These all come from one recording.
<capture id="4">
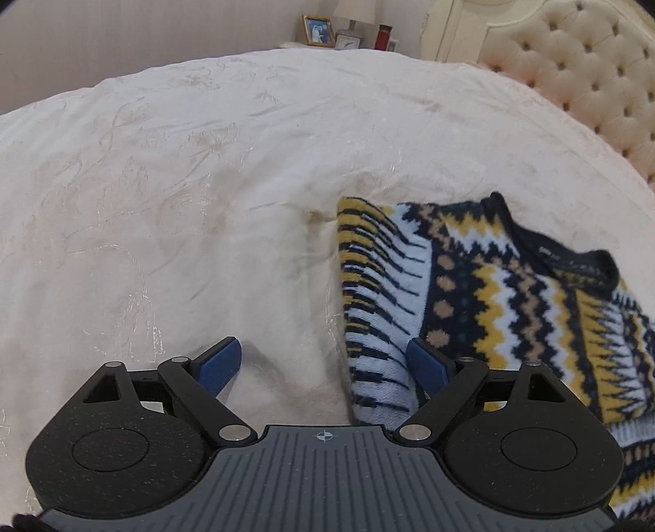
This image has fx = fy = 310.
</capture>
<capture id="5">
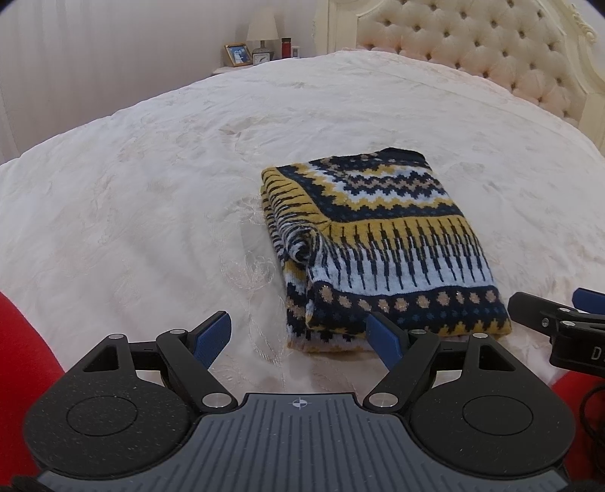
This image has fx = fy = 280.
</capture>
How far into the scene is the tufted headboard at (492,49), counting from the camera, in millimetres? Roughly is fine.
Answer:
788
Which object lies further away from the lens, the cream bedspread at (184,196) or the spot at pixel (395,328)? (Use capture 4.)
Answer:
cream bedspread at (184,196)
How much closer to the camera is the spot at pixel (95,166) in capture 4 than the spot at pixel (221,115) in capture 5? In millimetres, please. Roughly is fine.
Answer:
402
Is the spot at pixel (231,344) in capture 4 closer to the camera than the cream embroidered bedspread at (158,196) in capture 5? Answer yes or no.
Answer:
Yes
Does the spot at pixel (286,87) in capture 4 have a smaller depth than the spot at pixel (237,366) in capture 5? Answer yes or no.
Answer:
No
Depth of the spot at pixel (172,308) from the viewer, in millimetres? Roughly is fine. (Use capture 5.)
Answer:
256
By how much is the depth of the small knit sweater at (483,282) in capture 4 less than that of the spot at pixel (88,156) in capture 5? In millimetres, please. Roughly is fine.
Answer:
271
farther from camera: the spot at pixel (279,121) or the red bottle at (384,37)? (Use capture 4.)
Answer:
red bottle at (384,37)
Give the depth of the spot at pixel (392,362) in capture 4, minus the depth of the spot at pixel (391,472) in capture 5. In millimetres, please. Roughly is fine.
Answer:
96
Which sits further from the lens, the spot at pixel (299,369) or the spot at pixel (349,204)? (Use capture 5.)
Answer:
spot at pixel (349,204)
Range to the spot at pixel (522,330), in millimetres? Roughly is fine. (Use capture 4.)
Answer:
163
